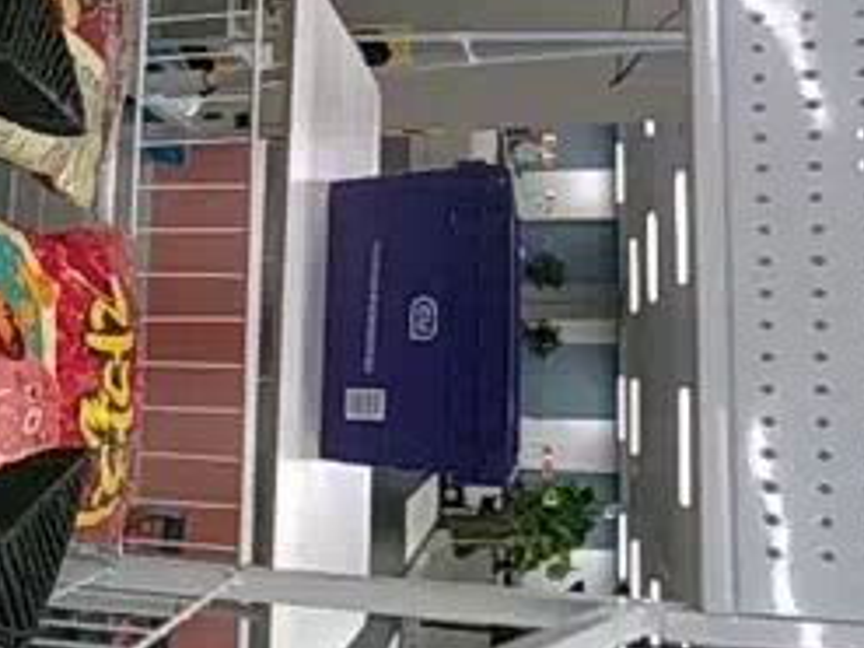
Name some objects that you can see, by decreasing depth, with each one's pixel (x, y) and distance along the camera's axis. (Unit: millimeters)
1. green potted plant: [547, 271], 9815 mm
2. green potted plant: [533, 527], 8543 mm
3. dark blue box: [425, 267], 1298 mm

